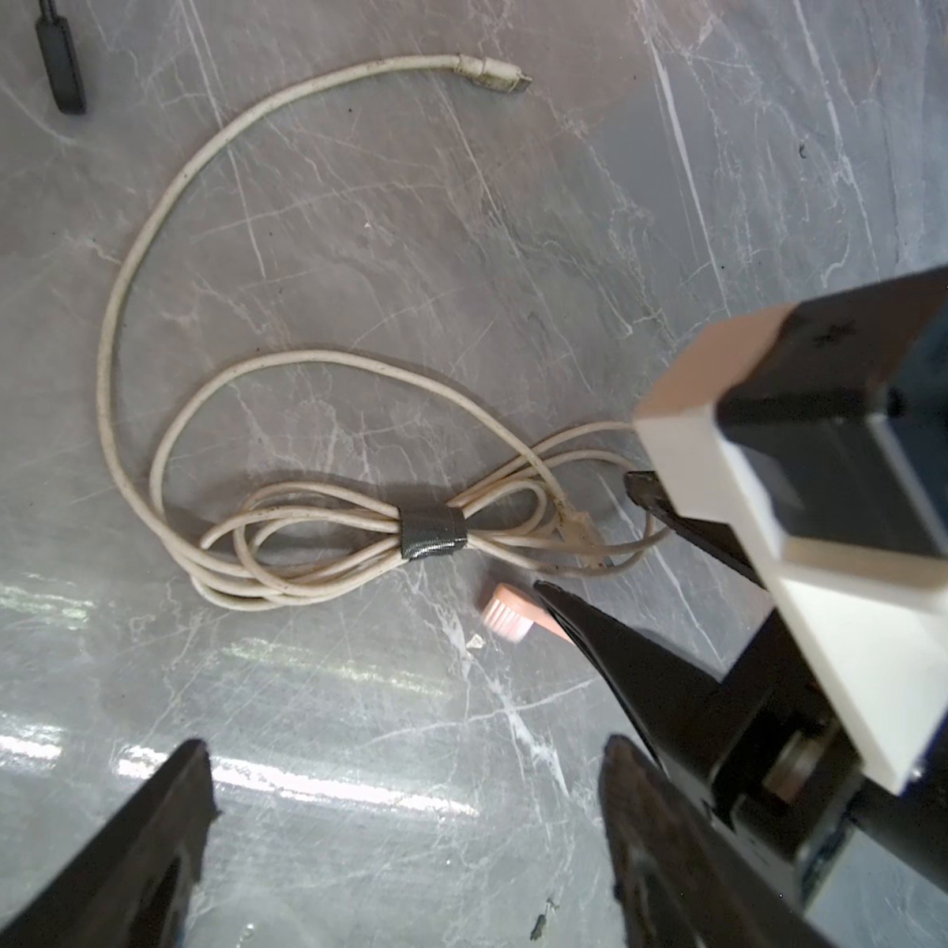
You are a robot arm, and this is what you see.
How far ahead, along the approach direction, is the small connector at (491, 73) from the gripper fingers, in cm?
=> In the pointing direction, the distance still to close between the jaws and the small connector at (491, 73) is 20 cm.
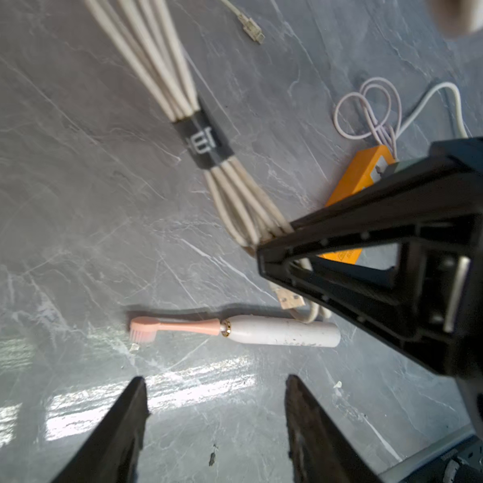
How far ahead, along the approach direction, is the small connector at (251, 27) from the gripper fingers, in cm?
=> In the pointing direction, the distance still to close between the jaws and the small connector at (251, 27) is 27 cm.
